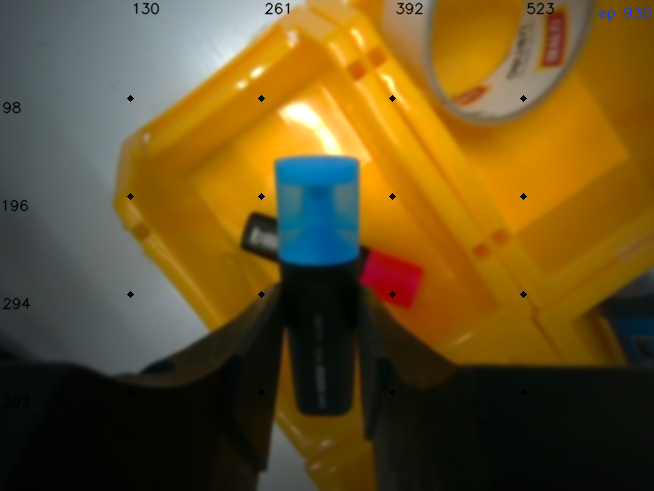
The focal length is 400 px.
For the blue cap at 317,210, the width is 2.5 centimetres.
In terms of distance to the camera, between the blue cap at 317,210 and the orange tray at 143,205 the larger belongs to the orange tray.
